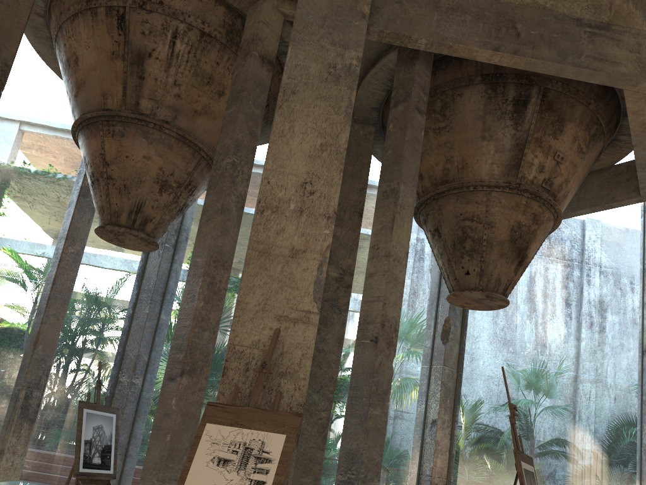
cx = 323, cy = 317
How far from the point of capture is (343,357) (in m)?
46.4

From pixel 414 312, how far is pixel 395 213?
133 feet

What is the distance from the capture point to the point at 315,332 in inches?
161

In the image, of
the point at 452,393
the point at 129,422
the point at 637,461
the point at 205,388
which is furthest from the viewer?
the point at 637,461

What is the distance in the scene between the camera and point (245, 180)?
6.05m

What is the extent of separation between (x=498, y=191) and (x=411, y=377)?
37.6 m

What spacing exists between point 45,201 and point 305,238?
43.8m

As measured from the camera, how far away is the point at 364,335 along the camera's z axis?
225 inches

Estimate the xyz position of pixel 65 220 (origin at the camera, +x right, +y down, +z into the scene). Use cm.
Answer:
(-408, -154, 879)

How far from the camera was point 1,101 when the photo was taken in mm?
21386

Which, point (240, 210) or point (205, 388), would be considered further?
point (240, 210)

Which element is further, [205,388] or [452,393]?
[452,393]

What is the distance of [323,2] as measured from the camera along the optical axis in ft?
15.7

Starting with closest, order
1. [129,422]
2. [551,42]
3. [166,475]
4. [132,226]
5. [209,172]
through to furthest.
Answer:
[166,475], [551,42], [132,226], [209,172], [129,422]

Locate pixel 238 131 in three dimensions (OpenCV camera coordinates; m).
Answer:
(-0.91, -2.02, 6.02)

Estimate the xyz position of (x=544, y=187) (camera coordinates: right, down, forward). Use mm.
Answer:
(2773, -1632, 6952)

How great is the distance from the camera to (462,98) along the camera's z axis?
22.5 ft

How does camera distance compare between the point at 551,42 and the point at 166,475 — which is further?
the point at 551,42

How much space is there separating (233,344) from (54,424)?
35.2 meters

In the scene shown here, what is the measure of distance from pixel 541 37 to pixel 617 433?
4720 centimetres

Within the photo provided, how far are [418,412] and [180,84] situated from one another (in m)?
35.0

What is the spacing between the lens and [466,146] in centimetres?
693

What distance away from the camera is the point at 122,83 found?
6.62 meters
